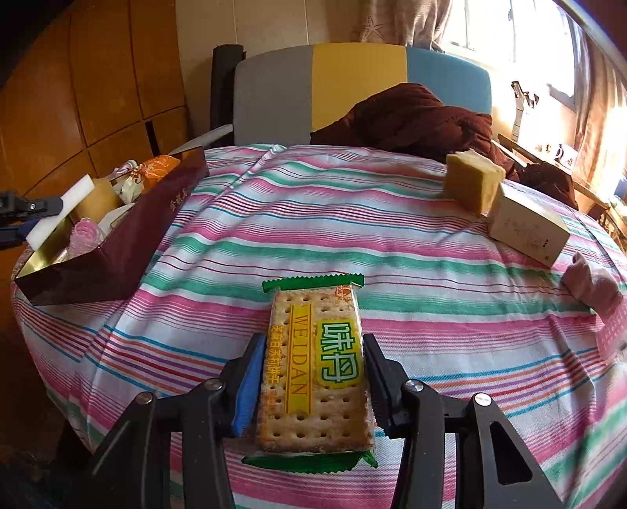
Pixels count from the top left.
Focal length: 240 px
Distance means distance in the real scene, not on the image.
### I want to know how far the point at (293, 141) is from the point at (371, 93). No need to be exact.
approx 15 inches

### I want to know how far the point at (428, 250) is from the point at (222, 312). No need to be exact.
approx 7 inches

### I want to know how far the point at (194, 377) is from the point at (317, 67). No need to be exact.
approx 42 inches

